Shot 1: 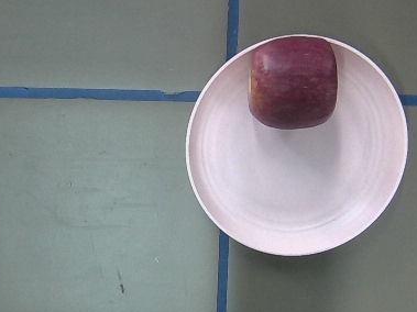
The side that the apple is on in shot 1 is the right.
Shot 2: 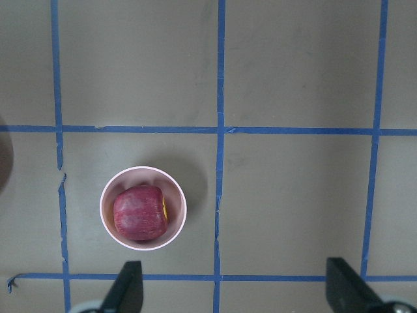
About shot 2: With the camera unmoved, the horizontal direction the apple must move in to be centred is right.
